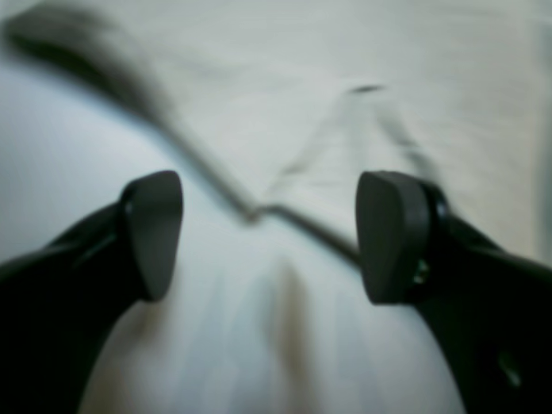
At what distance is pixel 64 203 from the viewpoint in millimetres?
159

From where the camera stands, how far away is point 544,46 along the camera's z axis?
12.80 inches

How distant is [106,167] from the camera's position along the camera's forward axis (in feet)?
0.554

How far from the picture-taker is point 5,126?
0.156 metres

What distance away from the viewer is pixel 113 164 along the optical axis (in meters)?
0.170

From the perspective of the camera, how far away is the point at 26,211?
153mm

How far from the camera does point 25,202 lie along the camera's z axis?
0.153m

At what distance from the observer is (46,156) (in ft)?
0.524
